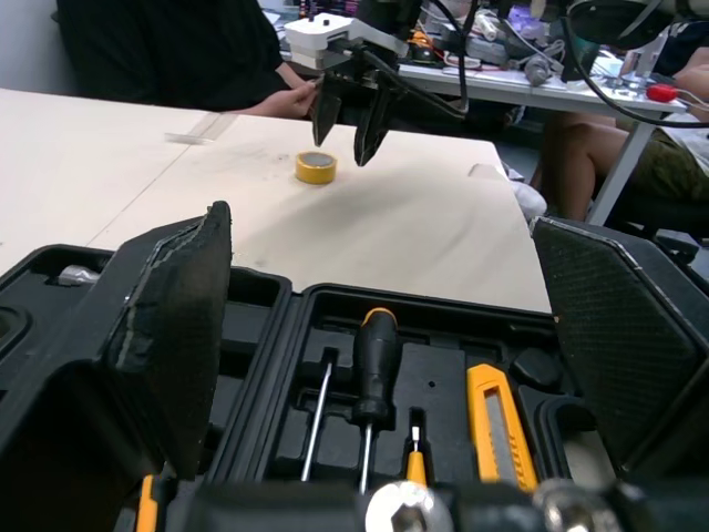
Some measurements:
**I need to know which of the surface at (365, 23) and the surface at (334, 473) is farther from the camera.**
The surface at (365, 23).

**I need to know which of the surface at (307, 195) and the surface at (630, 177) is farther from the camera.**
The surface at (630, 177).

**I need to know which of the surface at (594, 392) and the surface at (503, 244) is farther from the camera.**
The surface at (503, 244).

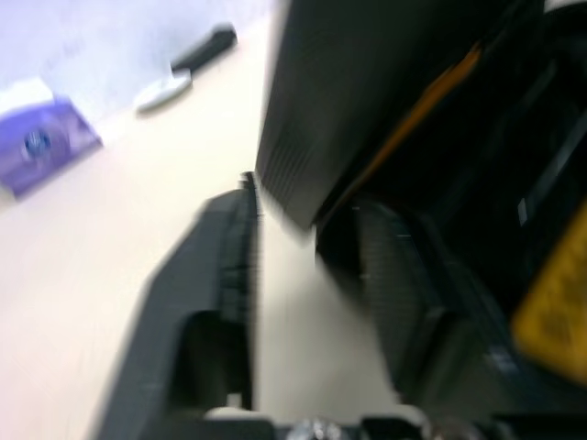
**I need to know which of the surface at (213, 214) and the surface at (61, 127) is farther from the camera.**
The surface at (61, 127).

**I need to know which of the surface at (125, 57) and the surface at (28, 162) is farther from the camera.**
The surface at (125, 57).

